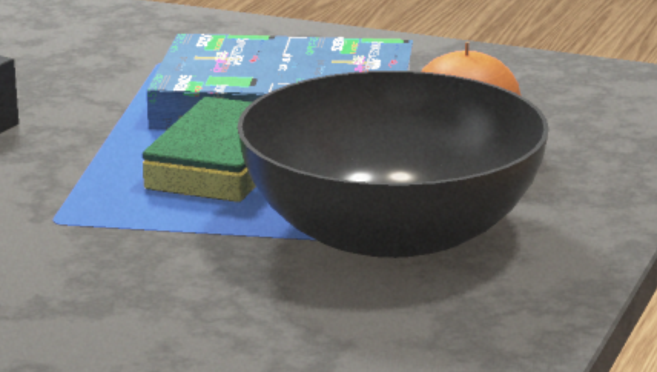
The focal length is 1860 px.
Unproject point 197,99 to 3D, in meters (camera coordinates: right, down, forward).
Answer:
(-0.096, -0.063, 1.361)

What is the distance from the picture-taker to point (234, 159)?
1249 mm

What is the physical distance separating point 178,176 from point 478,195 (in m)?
0.239

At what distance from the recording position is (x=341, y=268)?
1161 millimetres

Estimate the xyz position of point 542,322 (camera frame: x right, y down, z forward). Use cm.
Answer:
(12.5, 7.9, 109.5)

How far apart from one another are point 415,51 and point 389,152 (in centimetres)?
27.6

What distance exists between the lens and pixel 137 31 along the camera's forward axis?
5.191 feet

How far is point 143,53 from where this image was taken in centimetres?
153.2

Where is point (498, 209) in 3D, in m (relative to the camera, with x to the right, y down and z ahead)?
(0.103, 0.014, 1.135)

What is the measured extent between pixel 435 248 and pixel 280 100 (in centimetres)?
16.7

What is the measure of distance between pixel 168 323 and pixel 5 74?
1.126ft

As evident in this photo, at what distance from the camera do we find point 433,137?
126.8 cm

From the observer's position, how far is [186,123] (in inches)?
51.53

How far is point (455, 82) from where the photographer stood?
1260 mm

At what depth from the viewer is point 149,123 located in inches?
54.06

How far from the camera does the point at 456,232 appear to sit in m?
1.131
